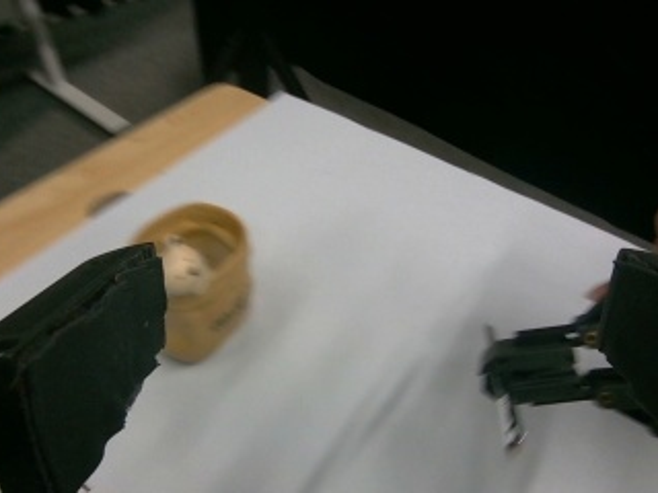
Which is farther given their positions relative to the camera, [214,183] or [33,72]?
[33,72]

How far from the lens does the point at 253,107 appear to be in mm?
563

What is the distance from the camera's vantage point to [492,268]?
0.396 meters

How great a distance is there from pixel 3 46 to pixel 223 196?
195.6cm

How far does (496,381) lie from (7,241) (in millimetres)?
408

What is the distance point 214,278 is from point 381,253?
0.173 m

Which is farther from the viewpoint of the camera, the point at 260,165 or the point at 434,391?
the point at 260,165

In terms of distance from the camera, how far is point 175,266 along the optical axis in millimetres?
240

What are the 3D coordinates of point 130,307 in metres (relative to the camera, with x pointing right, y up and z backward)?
(-0.035, -0.011, -0.078)

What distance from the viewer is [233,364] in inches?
12.32

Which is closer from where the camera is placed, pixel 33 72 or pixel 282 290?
pixel 282 290

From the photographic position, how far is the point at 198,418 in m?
0.286

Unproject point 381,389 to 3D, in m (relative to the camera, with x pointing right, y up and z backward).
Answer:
(0.037, -0.100, -0.311)

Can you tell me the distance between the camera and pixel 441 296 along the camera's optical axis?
0.370 m

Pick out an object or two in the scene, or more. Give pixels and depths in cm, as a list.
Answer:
- cup (212, 325): 28.9 cm

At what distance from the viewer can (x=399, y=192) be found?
454mm

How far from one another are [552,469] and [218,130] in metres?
0.461

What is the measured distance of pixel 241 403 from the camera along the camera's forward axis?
29.5 cm
